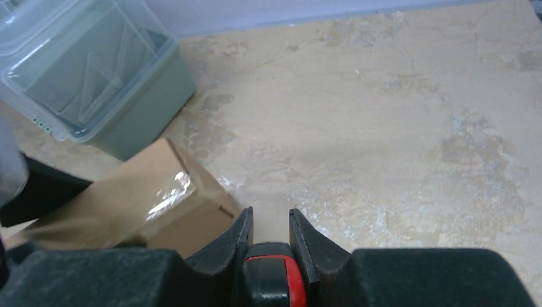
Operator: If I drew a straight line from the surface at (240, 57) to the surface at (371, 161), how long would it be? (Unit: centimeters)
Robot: 32.6
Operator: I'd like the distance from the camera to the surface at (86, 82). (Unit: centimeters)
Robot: 35.2
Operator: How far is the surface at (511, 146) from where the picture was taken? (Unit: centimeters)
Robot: 35.7
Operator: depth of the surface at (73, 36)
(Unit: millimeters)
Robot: 327
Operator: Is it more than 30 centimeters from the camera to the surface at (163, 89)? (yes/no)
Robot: Yes
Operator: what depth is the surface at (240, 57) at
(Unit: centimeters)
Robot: 54.4
